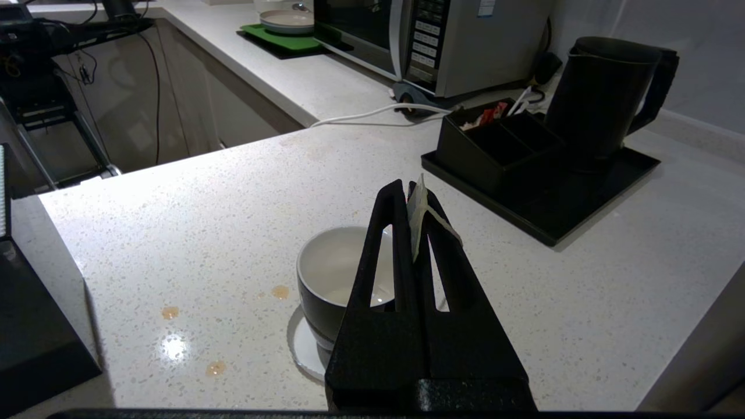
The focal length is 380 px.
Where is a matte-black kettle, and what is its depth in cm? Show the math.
Position in the image: (612, 68)
Endpoints: (582, 169), (630, 42)
Span in pixels = √((630 - 582)² + (169 - 42)²) = 136 px
Physical span ≈ 19.8 cm
Distance from the camera = focal length · physical span / span in pixels = 380 · 19.8 / 136 = 55.3 cm
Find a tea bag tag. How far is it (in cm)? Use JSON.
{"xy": [422, 207], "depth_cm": 10.4}
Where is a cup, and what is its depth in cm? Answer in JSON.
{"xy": [329, 255], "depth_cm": 33.7}
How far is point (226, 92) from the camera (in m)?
1.191
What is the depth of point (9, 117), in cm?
105.0
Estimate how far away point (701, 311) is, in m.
0.414
